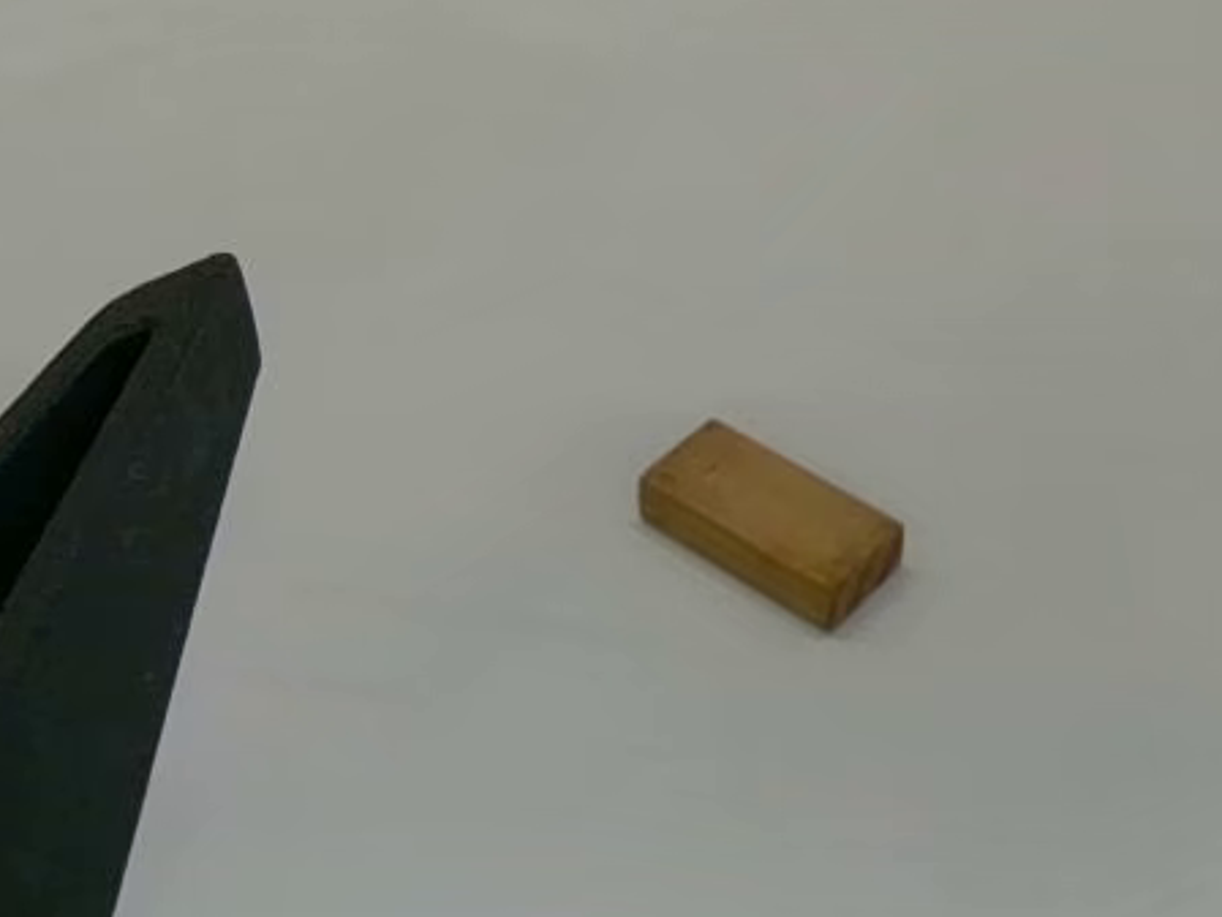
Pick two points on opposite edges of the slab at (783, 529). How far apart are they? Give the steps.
Physical size ≈ 6.4 cm
Endpoints: (663, 455), (879, 588)
Size in pixels = sqrt((879 - 663)^2 + (588 - 455)^2) = 254 px
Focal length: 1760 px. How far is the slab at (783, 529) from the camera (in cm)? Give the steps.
Distance = focal length * physical size / size in pixels = 1760 * 6.4 / 254 = 44.3 cm
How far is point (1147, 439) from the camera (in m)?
0.47
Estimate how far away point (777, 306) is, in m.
0.51
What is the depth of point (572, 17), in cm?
64.0
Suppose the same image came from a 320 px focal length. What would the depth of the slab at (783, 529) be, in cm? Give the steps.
Distance = focal length * physical size / size in pixels = 320 * 6.4 / 254 = 8.1 cm
